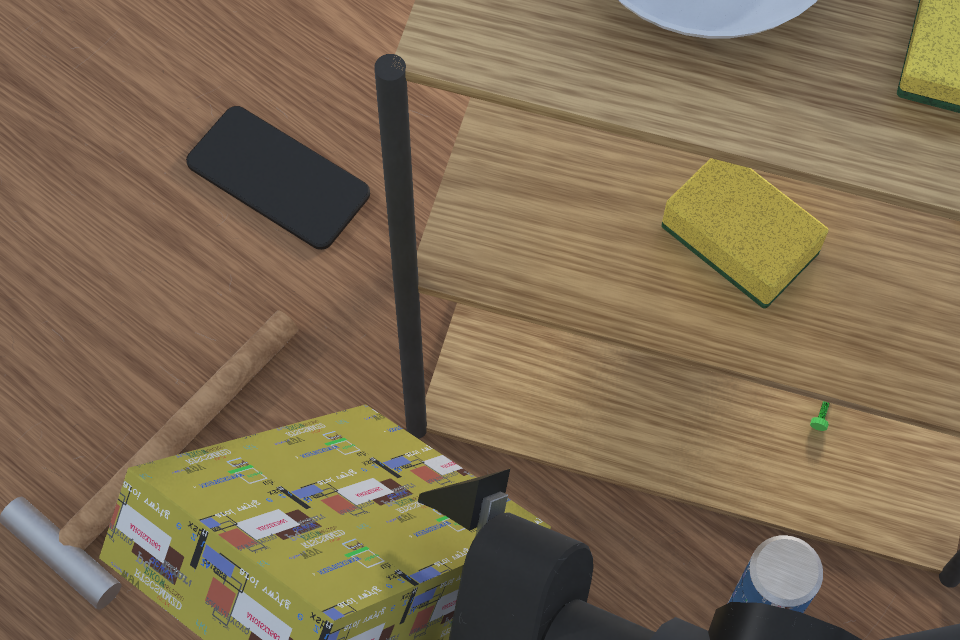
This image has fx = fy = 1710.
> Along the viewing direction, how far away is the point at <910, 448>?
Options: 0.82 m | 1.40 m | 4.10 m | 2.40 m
1.40 m
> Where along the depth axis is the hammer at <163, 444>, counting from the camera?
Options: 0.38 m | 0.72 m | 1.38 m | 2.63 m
1.38 m
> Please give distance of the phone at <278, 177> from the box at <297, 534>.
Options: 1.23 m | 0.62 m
0.62 m
